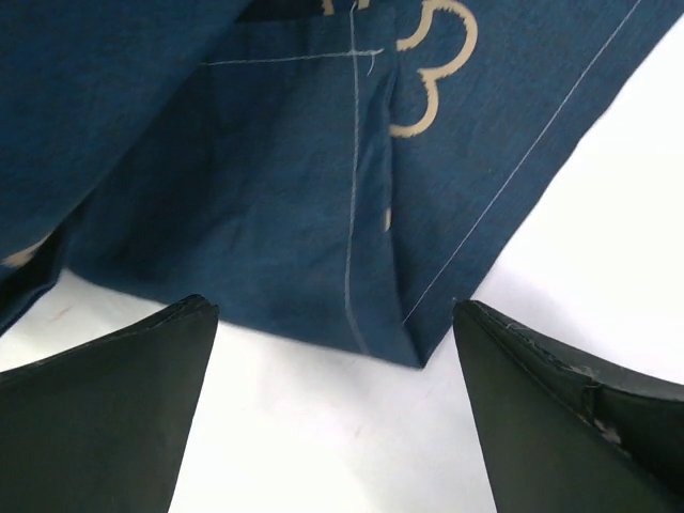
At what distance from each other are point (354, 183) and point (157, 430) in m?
0.126

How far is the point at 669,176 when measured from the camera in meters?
0.185

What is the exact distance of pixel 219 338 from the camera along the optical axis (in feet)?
0.719

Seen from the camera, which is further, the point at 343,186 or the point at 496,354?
the point at 343,186

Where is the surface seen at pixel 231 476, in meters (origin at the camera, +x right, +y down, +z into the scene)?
(-0.065, 0.124, 0.235)

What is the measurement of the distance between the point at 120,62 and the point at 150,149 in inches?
3.40

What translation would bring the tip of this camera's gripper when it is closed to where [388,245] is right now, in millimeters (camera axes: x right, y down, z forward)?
(22, -24, 43)

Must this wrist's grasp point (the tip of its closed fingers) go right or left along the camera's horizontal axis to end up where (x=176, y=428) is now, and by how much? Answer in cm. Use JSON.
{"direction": "left", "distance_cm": 4.5}

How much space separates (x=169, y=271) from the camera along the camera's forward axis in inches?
8.03

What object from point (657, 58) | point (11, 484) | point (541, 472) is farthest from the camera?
point (657, 58)

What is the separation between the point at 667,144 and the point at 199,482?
0.955 ft

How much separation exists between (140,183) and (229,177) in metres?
0.045

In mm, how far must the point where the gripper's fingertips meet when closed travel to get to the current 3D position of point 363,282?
49

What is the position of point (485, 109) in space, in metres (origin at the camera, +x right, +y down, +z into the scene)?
(0.061, -0.064, 0.182)

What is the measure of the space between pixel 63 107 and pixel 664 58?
0.222 meters

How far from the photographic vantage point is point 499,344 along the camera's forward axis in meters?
0.108

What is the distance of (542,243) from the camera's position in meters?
0.193

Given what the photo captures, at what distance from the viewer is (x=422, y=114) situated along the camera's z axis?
185 millimetres

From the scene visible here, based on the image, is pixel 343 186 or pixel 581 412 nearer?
pixel 581 412

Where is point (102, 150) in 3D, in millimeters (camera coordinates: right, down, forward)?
(-75, -33, 126)

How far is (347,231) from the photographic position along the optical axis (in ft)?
0.634

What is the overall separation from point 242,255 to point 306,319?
0.044 metres

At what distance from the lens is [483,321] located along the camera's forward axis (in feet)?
0.396

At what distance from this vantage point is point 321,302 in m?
0.202

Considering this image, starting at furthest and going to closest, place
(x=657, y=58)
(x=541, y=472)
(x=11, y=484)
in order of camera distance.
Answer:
(x=657, y=58) → (x=541, y=472) → (x=11, y=484)

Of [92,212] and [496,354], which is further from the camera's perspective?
[92,212]

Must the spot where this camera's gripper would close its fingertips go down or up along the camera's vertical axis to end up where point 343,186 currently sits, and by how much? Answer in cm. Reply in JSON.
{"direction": "up", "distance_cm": 5.1}
